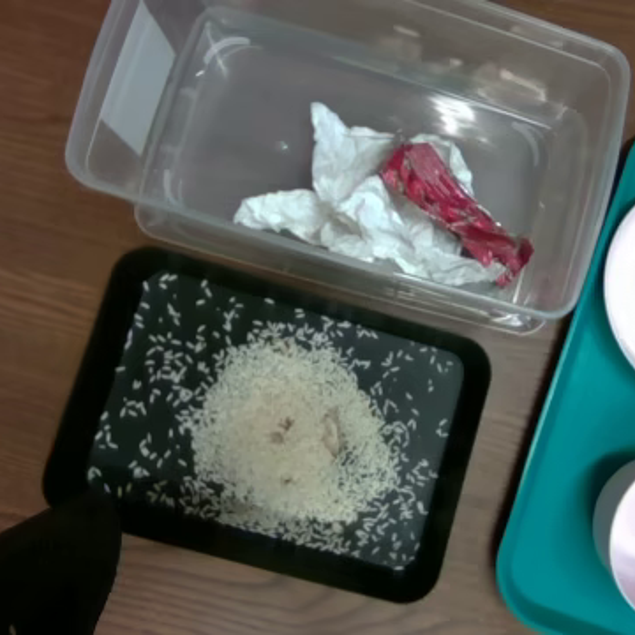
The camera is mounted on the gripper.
Looking at the black tray at 159,522, how wide is it in cm? Round it. -> Roughly 20cm.
How long is the black tray at 159,522 in reality in cm? Round it. -> Roughly 29cm.
